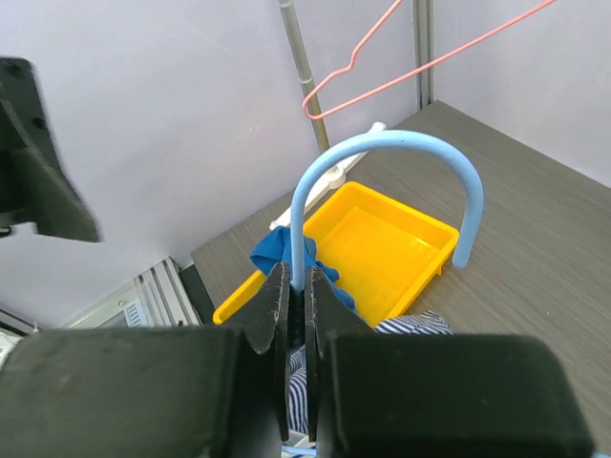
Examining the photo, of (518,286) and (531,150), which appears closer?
(518,286)

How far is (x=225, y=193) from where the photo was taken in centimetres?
80.4

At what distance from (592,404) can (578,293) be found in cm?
66.2

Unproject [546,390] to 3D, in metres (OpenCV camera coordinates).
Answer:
(0.020, 0.013, 0.031)

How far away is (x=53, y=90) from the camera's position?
53.5cm

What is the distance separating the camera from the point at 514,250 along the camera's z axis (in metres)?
0.631

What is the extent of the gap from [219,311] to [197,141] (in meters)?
0.316

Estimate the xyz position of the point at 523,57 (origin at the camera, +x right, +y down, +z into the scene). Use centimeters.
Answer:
(38.9, -30.7, 66.3)

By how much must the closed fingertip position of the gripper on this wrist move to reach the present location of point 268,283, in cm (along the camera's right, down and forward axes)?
(-0.9, -0.1, -3.2)

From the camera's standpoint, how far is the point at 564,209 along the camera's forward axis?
25.69 inches

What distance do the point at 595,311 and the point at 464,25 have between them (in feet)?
1.859

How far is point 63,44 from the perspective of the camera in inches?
20.05

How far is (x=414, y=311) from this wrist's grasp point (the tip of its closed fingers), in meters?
0.508

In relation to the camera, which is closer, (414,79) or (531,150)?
(531,150)

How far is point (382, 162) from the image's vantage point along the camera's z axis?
33.08 inches

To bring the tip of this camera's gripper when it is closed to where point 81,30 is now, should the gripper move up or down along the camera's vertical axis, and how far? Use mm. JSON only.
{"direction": "up", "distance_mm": 292}

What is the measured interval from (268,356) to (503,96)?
844 mm

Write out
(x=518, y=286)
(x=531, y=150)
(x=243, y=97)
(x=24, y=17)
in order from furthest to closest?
(x=531, y=150), (x=243, y=97), (x=518, y=286), (x=24, y=17)

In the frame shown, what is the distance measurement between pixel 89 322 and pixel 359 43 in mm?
803

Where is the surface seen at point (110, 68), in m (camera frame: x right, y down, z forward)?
(-0.295, -0.240, 0.555)

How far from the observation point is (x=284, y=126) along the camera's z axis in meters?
0.782

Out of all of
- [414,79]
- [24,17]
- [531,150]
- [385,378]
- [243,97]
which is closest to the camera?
[385,378]

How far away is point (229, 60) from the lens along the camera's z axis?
641 mm

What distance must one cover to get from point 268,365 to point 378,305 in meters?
0.586

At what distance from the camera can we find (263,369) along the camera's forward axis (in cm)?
6.2

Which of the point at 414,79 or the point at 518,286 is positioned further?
the point at 414,79

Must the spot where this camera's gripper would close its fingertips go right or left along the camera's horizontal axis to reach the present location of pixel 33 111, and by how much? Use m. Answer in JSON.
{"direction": "left", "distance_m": 0.150}
